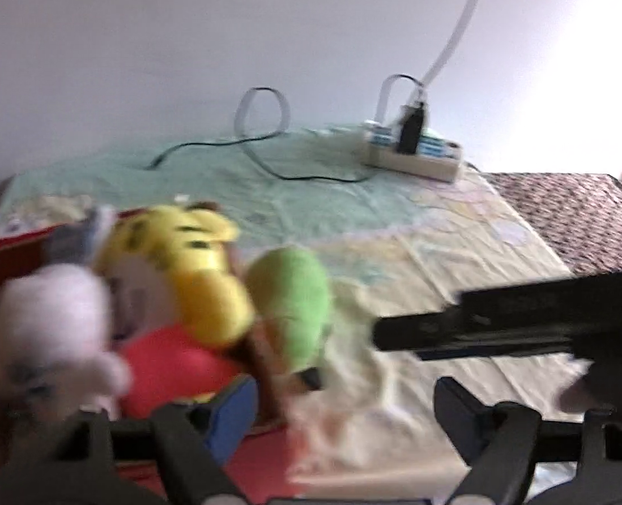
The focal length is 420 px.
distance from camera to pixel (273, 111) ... 68.8 cm
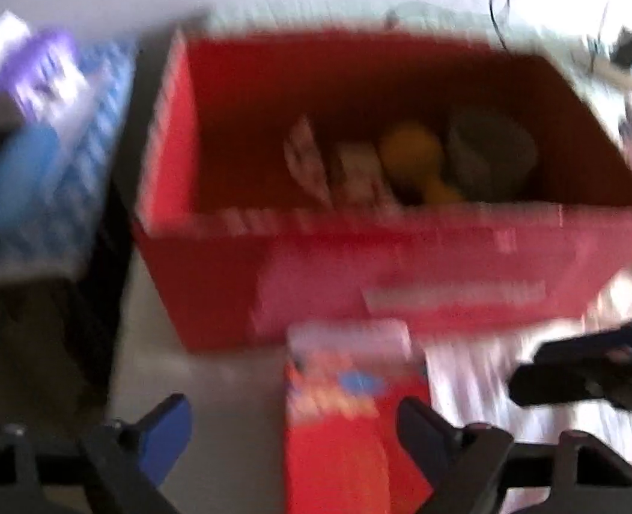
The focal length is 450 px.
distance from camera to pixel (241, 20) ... 57.8 cm
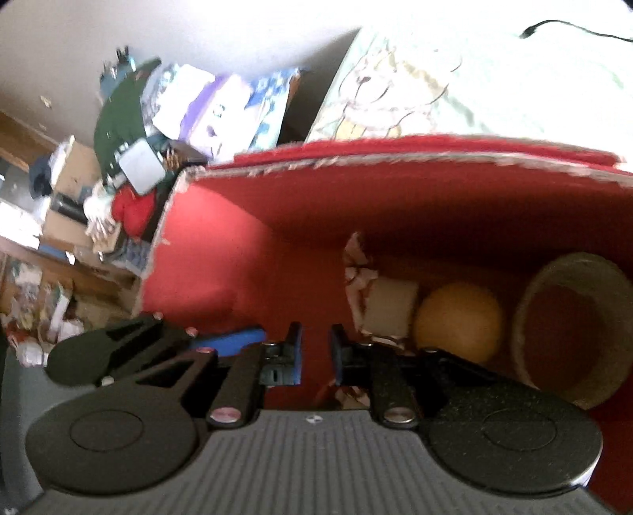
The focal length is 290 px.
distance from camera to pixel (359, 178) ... 12.8 cm
